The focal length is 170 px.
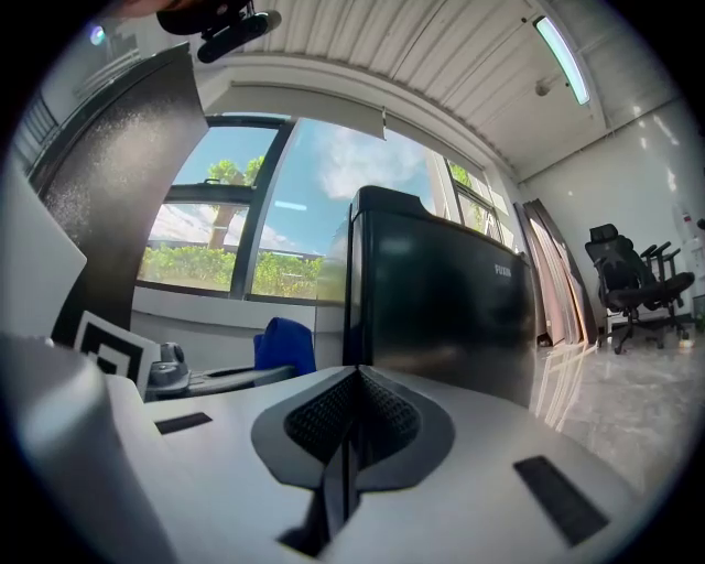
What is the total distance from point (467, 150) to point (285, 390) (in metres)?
3.00

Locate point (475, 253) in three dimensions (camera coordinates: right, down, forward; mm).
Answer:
(144, -37, 177)

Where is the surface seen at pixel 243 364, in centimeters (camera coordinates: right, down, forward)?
(-40.7, 28.9, 50.0)

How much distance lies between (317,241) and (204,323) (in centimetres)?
74.4

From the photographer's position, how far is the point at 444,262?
15.9 centimetres

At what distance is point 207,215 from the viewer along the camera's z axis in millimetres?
795

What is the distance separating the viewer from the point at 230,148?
0.88 meters

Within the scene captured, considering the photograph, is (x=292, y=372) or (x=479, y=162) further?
(x=479, y=162)

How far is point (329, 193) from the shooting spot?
1079 mm

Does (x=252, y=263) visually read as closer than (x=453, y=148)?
Yes

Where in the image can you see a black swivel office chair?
(630, 274)

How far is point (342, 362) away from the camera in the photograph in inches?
5.85

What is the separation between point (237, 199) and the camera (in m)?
0.84

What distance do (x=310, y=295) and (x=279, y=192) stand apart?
0.71m

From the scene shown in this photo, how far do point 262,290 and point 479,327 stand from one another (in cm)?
95.5

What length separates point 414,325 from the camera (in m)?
0.14

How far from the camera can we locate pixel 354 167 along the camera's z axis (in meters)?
1.18
